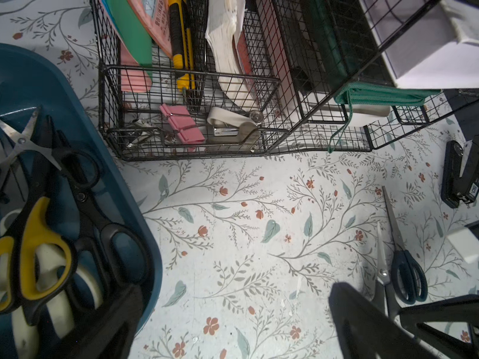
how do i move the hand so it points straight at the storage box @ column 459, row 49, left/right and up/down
0.164 m right; 0.101 m up
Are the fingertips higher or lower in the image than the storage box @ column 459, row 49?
lower
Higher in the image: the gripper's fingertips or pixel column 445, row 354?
the gripper's fingertips
